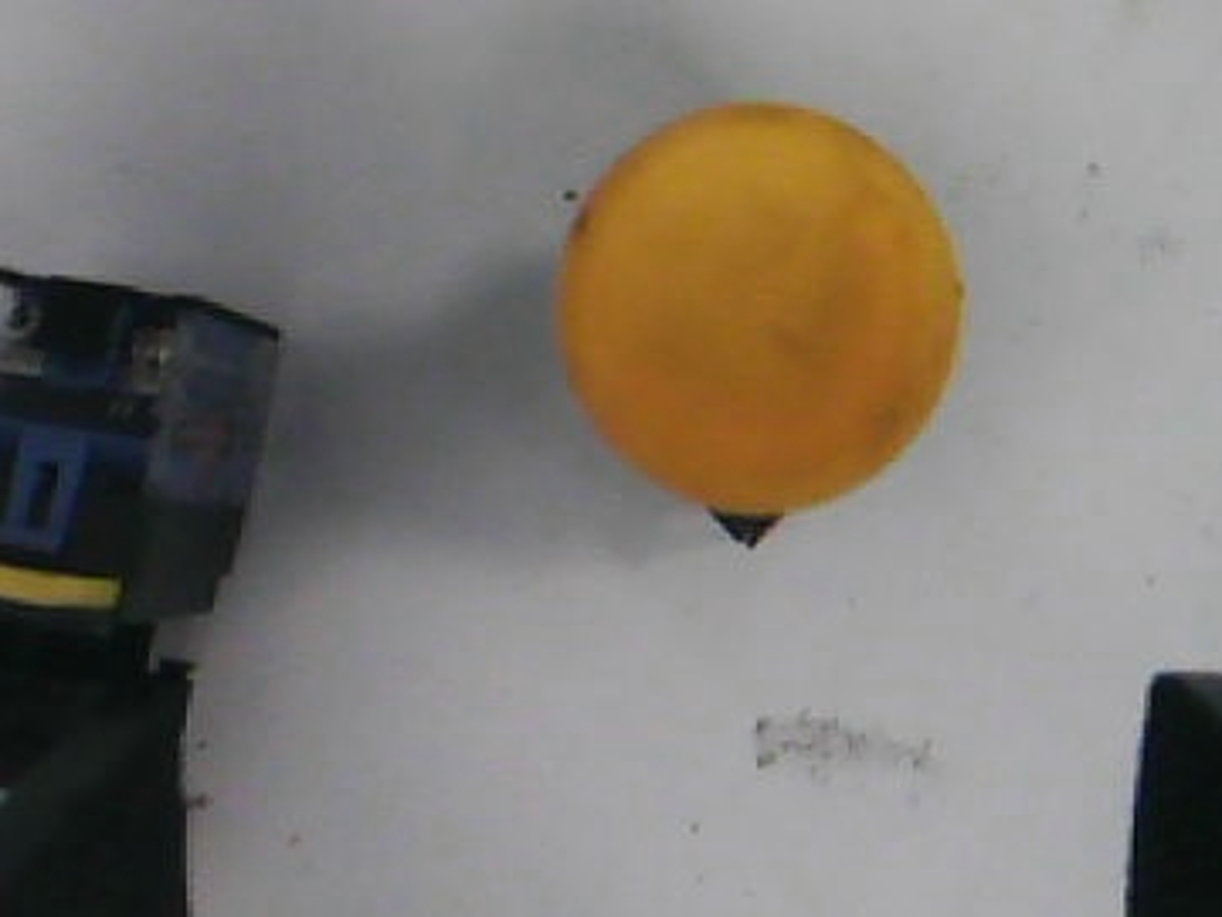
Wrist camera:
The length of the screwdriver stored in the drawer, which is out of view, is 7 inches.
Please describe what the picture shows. The picture shows a round orange object on a pale, marked surface, with a black and blue device at the left and dark parts at the lower edges.
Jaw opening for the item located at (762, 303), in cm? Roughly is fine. 4
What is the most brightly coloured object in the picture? A round, orange object
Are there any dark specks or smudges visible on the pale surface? Yes, there are dark specks and smudges on the surface.
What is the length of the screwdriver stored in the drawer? 7 inches
